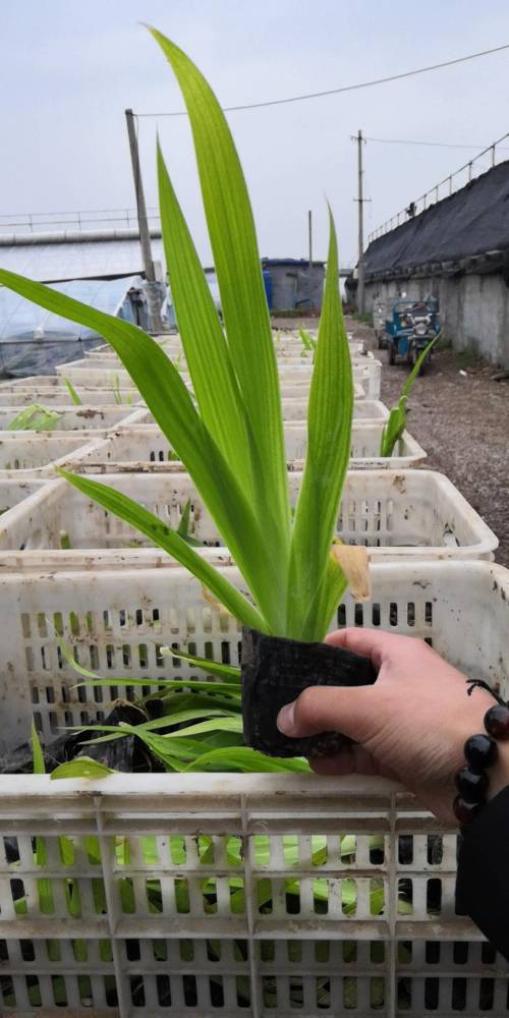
Input: What's the grasp width for the soil plug at (286, 683), in cm? Number only.
Output: 9.5
Input: What would the green leaf at (239, 293) measure tip to tip, in cm? Number only.
Output: 40.1
Input: Which of these is closer to the viewer: the green leaf at (239, 293) or the white plastic crate at (160, 448)?
Output: green leaf
